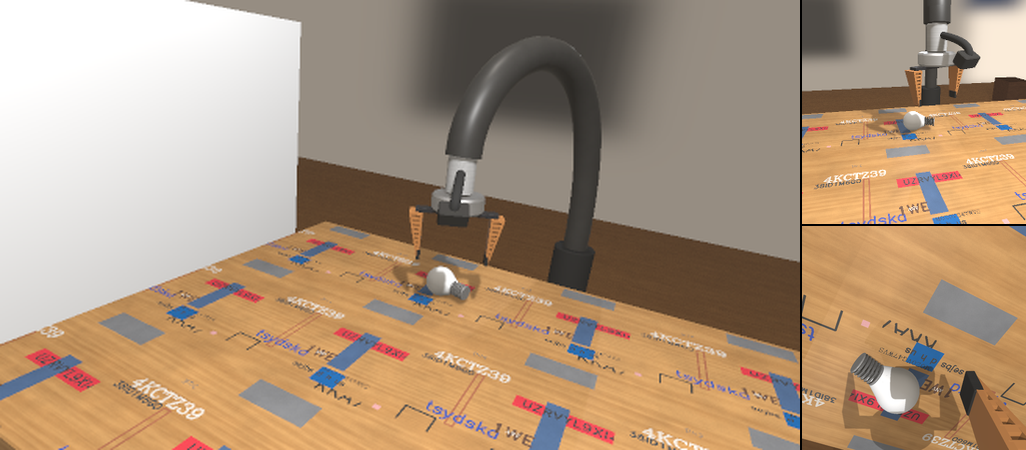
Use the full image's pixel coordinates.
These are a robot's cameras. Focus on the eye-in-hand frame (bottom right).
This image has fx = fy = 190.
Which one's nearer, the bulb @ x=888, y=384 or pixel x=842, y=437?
the bulb @ x=888, y=384

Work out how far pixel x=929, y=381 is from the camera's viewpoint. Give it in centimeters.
I'd say 24.7cm.

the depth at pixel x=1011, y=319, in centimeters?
Maybe 20.8cm.

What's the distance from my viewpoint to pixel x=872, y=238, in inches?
Roughly 6.4in from the viewpoint.

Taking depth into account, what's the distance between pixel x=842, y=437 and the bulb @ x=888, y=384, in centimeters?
They're about 17.7cm apart.

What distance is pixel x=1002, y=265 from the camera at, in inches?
It's roughly 7.1in from the lens.

